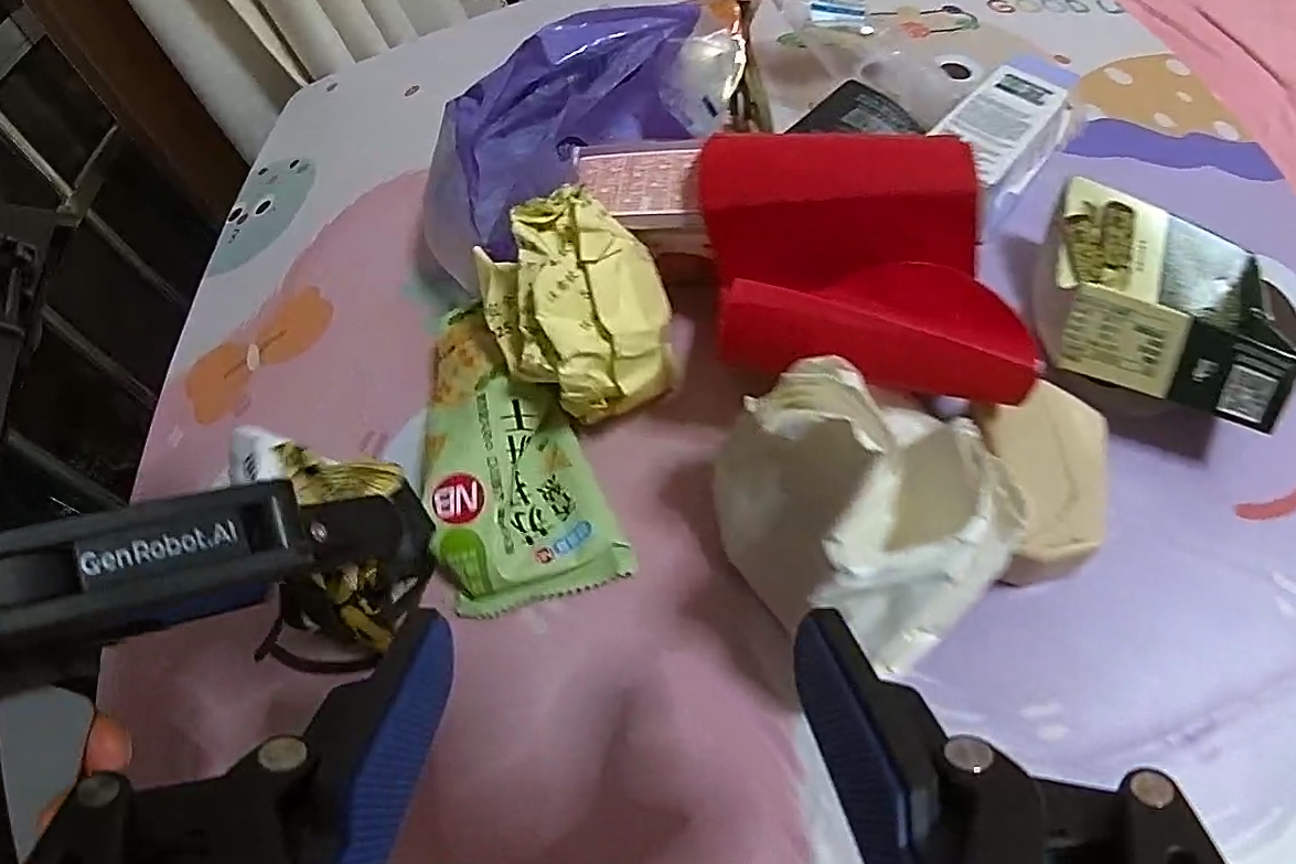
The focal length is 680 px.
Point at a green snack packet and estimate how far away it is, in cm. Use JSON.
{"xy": [512, 501], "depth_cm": 21.6}
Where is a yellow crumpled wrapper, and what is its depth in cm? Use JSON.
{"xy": [584, 302], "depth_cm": 20.3}
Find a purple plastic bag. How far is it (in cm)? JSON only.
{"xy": [556, 115], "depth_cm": 24.6}
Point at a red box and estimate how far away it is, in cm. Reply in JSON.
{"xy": [843, 236], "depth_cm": 19.3}
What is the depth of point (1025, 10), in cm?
31.2
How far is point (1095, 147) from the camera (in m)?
0.25
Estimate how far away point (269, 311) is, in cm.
34.0
